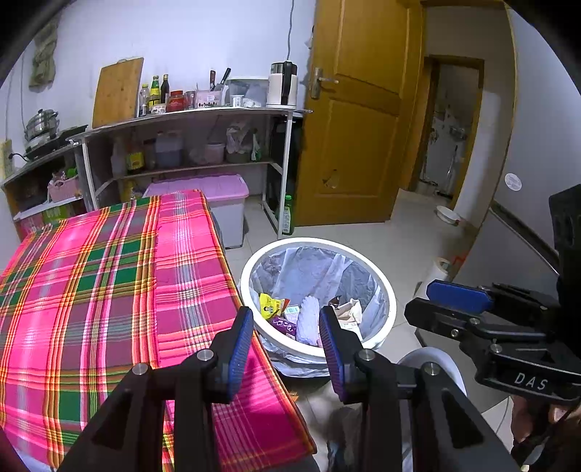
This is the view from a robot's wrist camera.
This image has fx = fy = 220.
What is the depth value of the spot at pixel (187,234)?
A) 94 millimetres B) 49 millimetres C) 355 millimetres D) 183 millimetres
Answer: C) 355 millimetres
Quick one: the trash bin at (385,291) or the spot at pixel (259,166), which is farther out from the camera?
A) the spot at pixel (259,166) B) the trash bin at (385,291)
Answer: A) the spot at pixel (259,166)
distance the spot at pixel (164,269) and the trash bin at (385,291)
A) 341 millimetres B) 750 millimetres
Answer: A) 341 millimetres
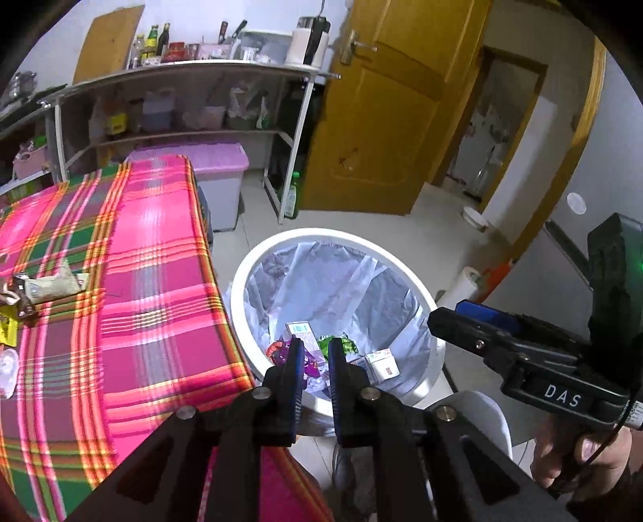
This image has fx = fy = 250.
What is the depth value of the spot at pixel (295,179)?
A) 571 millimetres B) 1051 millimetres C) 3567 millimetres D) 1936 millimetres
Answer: B) 1051 millimetres
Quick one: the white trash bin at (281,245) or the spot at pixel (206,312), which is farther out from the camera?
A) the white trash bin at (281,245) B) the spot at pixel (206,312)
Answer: A) the white trash bin at (281,245)
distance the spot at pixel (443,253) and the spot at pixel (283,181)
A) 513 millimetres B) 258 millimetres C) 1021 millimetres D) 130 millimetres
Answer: C) 1021 millimetres
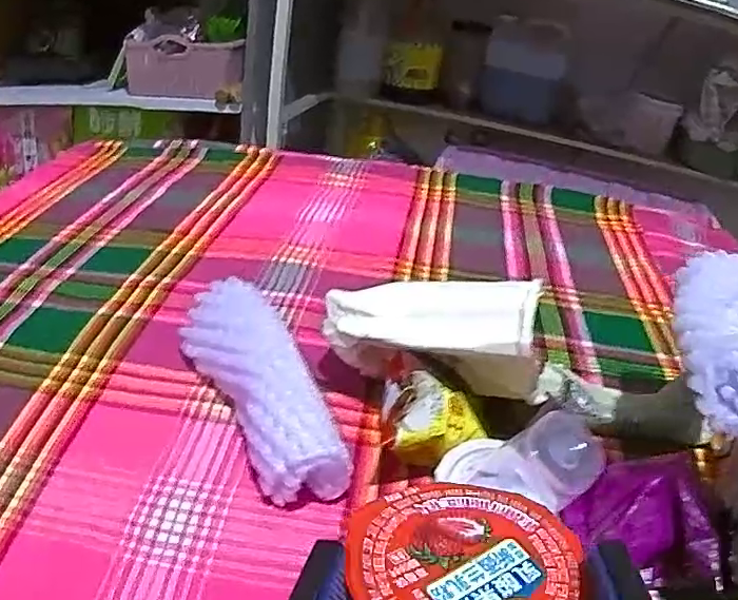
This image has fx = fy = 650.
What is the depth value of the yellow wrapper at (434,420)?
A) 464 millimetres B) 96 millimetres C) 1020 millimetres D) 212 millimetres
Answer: D) 212 millimetres
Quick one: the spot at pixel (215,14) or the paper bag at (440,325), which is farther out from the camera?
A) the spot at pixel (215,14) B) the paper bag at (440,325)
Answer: A) the spot at pixel (215,14)
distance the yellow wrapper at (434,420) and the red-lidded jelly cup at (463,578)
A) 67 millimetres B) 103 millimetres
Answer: B) 103 millimetres
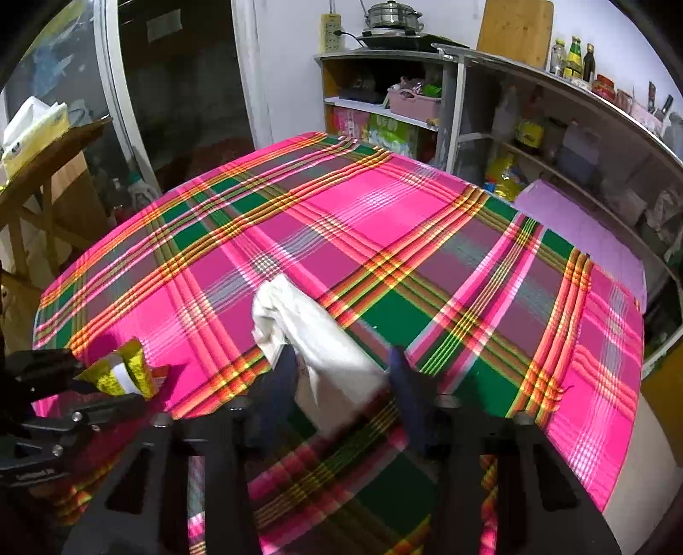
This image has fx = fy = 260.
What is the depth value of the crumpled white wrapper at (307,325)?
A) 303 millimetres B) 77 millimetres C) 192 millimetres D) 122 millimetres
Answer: D) 122 millimetres
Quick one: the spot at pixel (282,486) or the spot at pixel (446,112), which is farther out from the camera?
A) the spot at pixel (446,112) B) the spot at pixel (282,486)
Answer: A) the spot at pixel (446,112)
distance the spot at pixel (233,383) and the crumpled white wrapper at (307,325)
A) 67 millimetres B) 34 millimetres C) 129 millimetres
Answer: A) 67 millimetres
